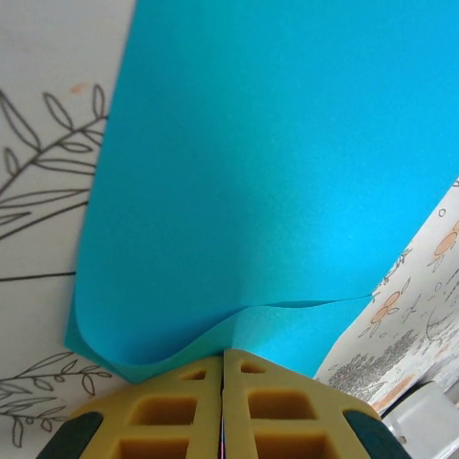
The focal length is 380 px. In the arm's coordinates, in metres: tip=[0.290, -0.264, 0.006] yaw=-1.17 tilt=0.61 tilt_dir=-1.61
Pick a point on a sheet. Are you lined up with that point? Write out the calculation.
Sheet: at (294, 172)
Where the gripper would land if lowered vertically: (217, 365)
Error right in the image ≈ 0.019 m
Error up in the image ≈ 0.048 m
Image right, in the arm's axes = (cos(yaw), sin(yaw)) = (cos(-1.17), sin(-1.17)) = (0.390, -0.921)
Image up, in the arm's axes = (-sin(yaw), cos(yaw)) = (0.921, 0.390)
Move = error right * image right + error up * image up = 0.019 * (0.390, -0.921) + 0.048 * (0.921, 0.390) = (0.052, 0.001) m
Target = tip + move = (0.290, -0.264) + (0.052, 0.001) = (0.342, -0.263) m
Distance to move = sqrt(0.052^2 + 0.001^2) = 0.052 m
Lined up (within 0.02 m)? 0.052 >= 0.02, so no
